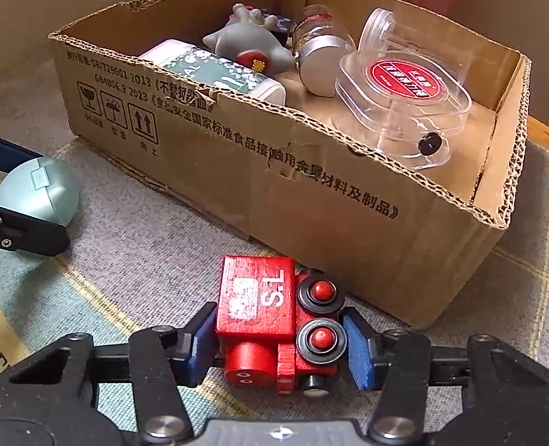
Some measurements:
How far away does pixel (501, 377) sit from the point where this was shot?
approximately 3.0 in
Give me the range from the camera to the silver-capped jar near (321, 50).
approximately 9.2 in
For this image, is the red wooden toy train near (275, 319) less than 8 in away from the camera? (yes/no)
yes
